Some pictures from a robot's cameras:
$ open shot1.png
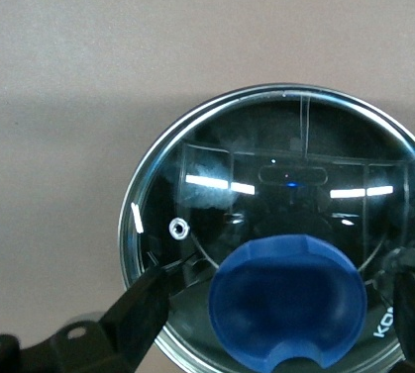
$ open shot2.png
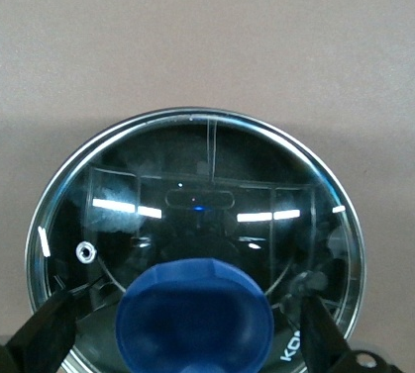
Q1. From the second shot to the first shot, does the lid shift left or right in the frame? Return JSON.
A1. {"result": "right"}

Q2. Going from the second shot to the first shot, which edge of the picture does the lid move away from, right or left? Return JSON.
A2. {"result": "left"}

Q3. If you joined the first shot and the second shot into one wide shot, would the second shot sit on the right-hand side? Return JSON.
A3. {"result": "yes"}

